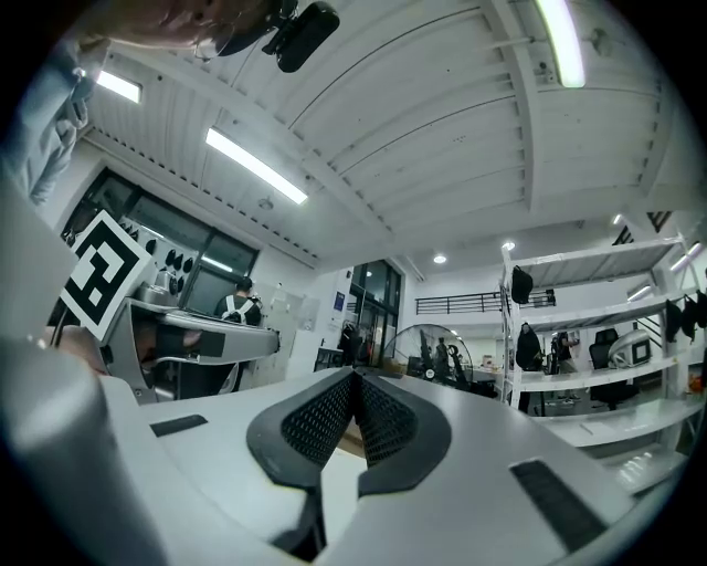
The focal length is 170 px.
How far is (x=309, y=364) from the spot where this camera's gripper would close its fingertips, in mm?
3089

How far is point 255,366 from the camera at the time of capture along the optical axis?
2123mm

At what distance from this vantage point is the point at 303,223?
2596mm

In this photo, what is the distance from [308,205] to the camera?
2173mm

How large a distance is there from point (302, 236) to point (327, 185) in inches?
58.64

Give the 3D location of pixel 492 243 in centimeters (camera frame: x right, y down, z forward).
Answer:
(497.3, -155.3, 496.9)

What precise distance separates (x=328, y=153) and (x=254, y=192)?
1335 millimetres

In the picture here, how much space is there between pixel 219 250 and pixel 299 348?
2.298 meters

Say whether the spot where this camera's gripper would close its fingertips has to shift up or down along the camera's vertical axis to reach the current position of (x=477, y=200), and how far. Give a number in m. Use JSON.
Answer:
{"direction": "up", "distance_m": 1.067}

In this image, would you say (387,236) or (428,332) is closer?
(428,332)

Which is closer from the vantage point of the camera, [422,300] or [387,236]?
[387,236]

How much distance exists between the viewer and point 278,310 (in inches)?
99.49

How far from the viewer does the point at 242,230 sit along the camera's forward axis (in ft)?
8.280

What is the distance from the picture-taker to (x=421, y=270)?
25.236 feet

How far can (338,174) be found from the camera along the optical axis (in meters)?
1.664

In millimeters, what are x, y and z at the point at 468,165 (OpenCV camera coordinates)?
(1124, -1198, 1244)

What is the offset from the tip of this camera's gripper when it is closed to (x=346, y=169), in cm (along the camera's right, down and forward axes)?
(-8.8, -132.1, 149.0)

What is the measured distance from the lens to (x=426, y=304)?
7322 millimetres

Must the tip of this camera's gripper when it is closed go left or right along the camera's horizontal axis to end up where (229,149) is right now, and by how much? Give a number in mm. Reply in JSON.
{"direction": "left", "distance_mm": 1138}

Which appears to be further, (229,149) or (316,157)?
(316,157)

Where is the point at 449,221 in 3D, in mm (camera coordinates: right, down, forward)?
(1243, -858, 1959)

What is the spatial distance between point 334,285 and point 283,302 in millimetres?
1620

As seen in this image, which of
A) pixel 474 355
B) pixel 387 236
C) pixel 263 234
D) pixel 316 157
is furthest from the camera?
pixel 474 355

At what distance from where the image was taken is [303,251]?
339.0 cm

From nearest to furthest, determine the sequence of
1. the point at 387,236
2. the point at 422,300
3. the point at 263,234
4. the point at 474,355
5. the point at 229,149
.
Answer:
1. the point at 229,149
2. the point at 387,236
3. the point at 263,234
4. the point at 474,355
5. the point at 422,300

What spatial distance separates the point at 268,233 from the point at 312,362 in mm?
2505

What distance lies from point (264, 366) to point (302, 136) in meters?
2.972
